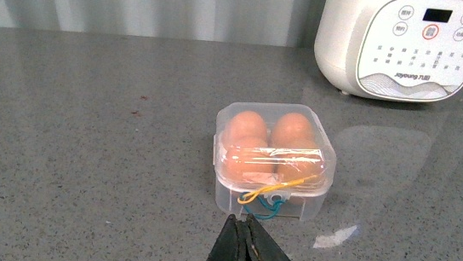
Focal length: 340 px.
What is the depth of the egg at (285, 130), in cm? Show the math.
True size ~ 3.9 cm
Opposite edges: (270, 135), (309, 123)
Apparent size = sqrt((309 - 270)**2 + (135 - 123)**2) = 41 px
Distance = focal length * true size / apparent size = 340 * 3.9 / 41 = 32.3 cm
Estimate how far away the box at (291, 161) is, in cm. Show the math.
True size ~ 10.1 cm
Opposite edges: (214, 159), (335, 163)
Apparent size = sqrt((335 - 214)**2 + (163 - 159)**2) = 121 px
Distance = focal length * true size / apparent size = 340 * 10.1 / 121 = 28.4 cm
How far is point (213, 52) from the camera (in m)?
0.666
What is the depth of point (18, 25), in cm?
72.8
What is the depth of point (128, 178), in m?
0.333
